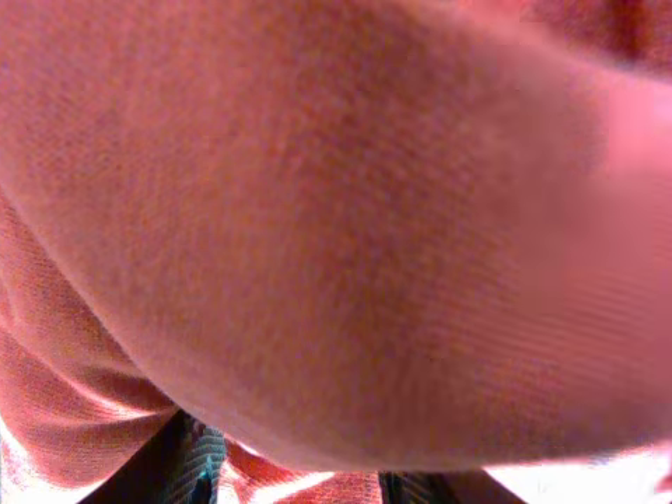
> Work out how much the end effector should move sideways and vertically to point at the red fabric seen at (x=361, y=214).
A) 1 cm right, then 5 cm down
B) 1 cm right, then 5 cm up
B)
